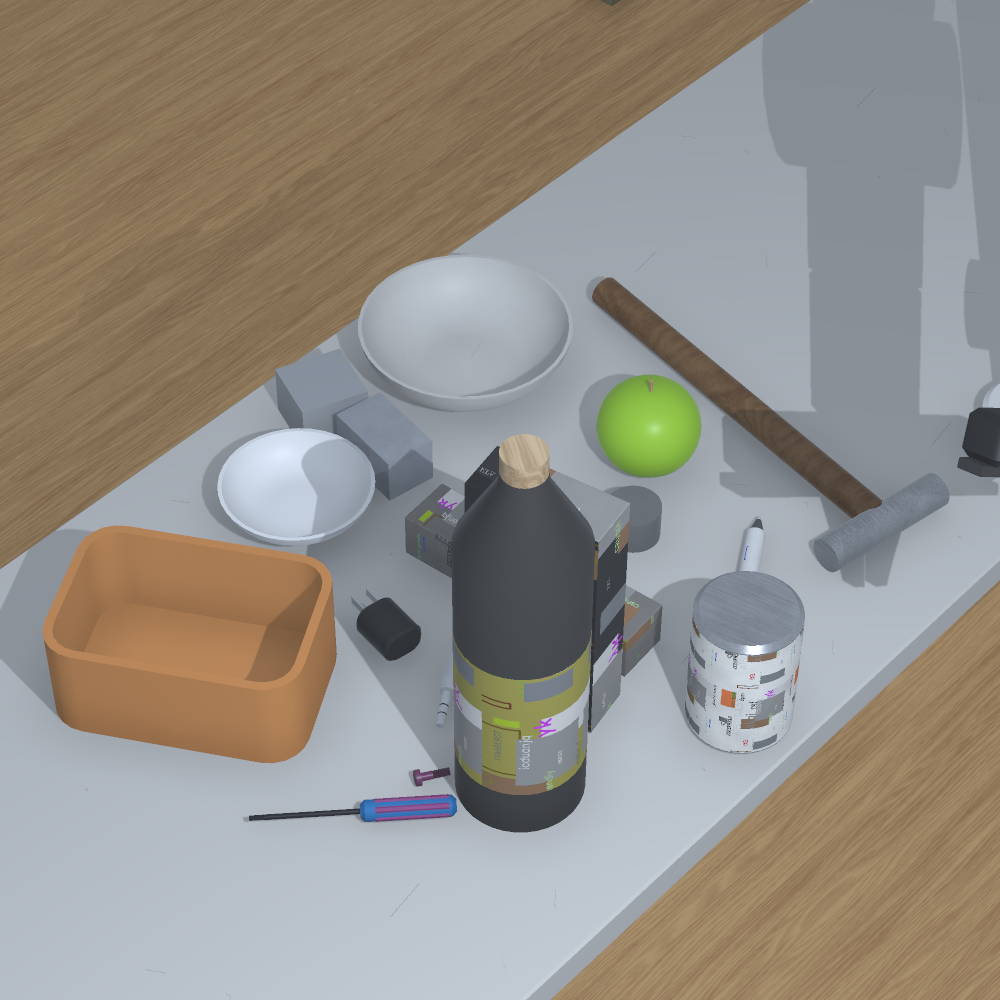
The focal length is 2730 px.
Prompt: Measure longest side of the block seen at (388, 444). Answer in cm. Return JSON.
Response: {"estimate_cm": 8}

Prompt: Camera-to-block seen at (388, 444) range in cm? Return JSON.
Response: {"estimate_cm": 201}

Prompt: Can the hand, opened 28 cm, get around the bowl seen at (296, 486)? Return JSON.
Response: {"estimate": true}

Prompt: Could you tell me how long the can is in the real world in cm? Return JSON.
Response: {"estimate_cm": 13}

Prompt: Grasp planning: width of the block seen at (388, 444) in cm? Return JSON.
Response: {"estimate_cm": 4}

Prompt: In the real world, how wide is the can in cm? Return JSON.
Response: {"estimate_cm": 7}

Prompt: Next, the distance between the block seen at (388, 444) and the hammer seen at (781, 438). Answer in cm. Return JSON.
Response: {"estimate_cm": 29}

